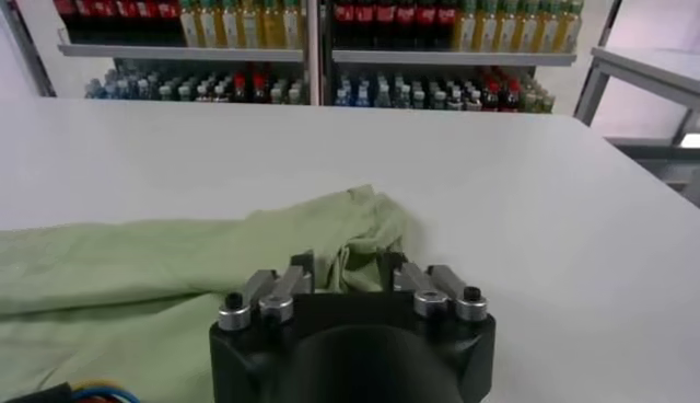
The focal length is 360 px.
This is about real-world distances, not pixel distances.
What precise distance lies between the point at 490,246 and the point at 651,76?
914mm

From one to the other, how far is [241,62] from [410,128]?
1218mm

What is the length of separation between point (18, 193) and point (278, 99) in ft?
3.597

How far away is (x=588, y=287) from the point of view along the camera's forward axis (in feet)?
0.871

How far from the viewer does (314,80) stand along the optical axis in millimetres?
1235

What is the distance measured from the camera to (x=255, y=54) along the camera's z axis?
50.26 inches

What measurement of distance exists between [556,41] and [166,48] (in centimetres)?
137.2

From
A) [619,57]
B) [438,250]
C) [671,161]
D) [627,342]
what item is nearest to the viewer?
[627,342]

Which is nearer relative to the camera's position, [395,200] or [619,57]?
[395,200]

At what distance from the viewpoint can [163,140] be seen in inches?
18.31

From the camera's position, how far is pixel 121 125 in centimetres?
50.5

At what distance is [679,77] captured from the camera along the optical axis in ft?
2.587

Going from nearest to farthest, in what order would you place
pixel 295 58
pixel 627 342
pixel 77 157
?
pixel 627 342 → pixel 77 157 → pixel 295 58

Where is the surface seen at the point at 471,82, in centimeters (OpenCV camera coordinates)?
(49.0, -49.8, 148.2)

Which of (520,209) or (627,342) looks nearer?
(627,342)

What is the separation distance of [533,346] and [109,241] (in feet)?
1.057

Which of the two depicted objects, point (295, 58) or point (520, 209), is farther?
point (295, 58)

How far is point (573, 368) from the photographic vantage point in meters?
0.211

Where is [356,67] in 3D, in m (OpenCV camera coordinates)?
(0.009, -0.565, 1.494)

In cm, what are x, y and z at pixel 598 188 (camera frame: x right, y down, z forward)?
(26.5, -1.5, 38.5)

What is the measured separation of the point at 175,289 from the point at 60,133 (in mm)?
381

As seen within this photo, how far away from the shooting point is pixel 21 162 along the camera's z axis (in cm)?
40.1

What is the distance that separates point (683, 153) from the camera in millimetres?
2019
